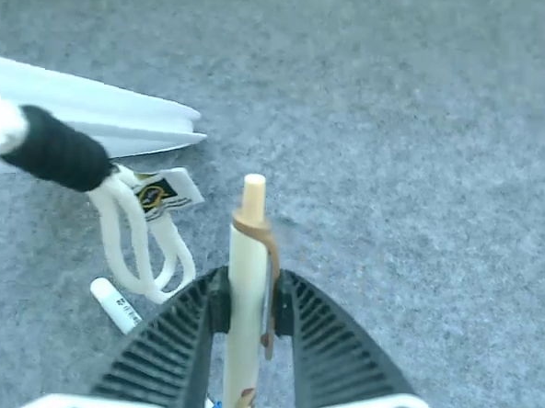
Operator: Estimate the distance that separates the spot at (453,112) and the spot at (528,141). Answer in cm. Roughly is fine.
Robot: Straight line: 4 cm.
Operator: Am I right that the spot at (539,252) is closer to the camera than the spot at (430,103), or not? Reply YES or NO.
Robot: YES
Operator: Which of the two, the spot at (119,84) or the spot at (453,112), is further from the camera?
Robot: The spot at (119,84) is deeper.
